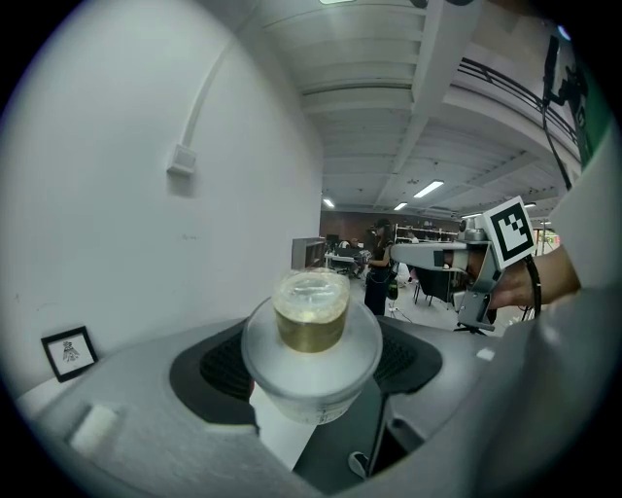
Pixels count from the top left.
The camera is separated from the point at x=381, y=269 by 70 inches.
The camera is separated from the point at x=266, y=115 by 30 inches.
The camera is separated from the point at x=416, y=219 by 195 inches.
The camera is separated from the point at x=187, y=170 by 15 inches.
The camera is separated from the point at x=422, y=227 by 193 inches.
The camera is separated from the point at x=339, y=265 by 187 inches.
